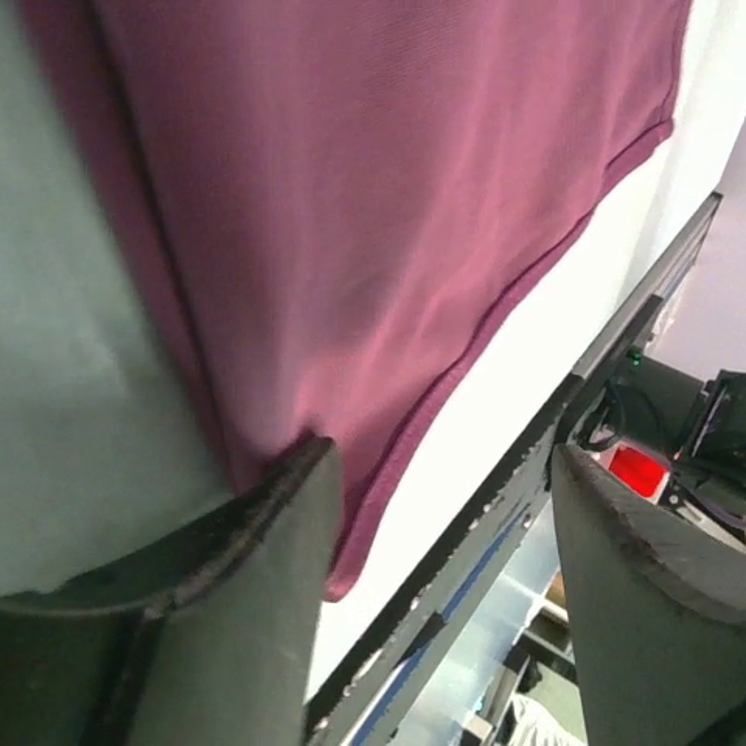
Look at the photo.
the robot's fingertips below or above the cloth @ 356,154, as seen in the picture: below
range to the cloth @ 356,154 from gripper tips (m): 0.07
